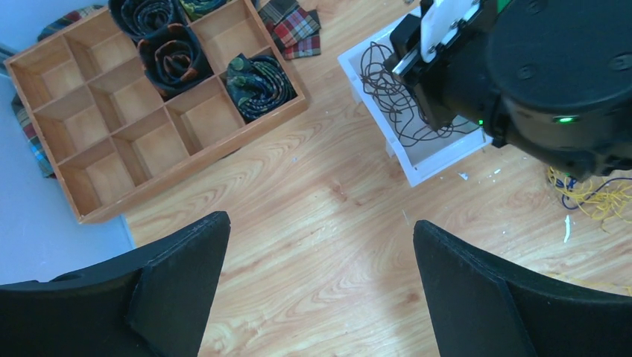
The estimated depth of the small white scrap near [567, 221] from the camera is 15.6 in.
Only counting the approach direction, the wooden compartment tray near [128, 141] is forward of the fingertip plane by 10.2 in.
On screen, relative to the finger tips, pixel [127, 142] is higher.
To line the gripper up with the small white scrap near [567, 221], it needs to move 12.0 in right.
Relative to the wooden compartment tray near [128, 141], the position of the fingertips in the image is lower.
